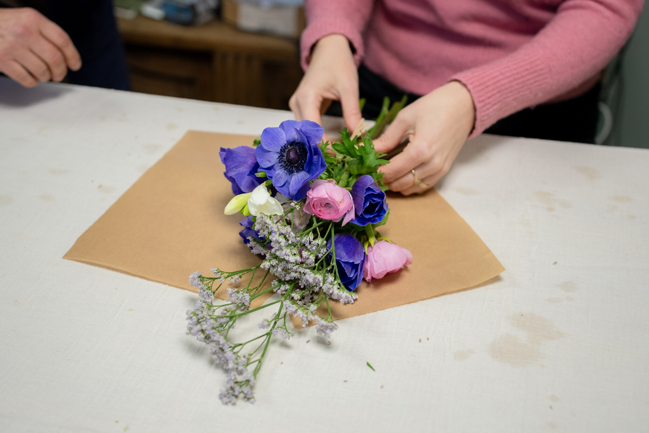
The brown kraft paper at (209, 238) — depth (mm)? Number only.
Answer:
580
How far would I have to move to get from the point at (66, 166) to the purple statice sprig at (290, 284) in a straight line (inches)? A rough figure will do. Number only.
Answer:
13
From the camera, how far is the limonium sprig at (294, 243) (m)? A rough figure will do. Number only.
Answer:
0.48
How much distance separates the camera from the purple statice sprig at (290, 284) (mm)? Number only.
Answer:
514
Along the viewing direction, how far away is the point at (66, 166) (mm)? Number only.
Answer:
669
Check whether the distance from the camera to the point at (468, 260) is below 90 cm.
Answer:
yes
